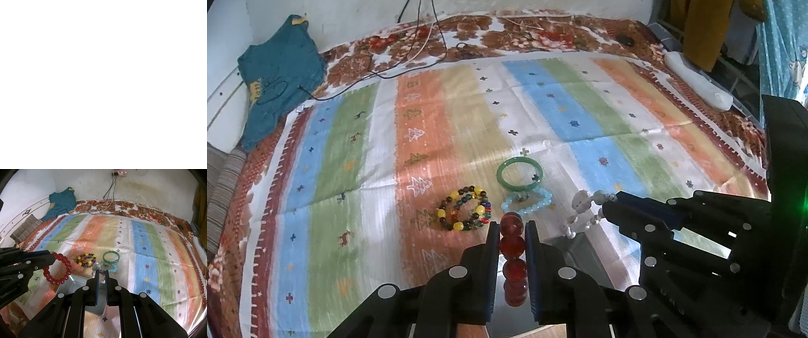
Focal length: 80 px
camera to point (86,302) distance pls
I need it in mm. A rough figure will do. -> approx. 65 millimetres
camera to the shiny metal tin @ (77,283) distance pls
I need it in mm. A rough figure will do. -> approx. 259 millimetres
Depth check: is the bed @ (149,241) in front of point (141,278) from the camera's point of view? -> nope
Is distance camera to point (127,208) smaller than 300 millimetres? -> nope
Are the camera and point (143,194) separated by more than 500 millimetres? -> yep
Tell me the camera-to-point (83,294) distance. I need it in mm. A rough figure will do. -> approx. 68 millimetres
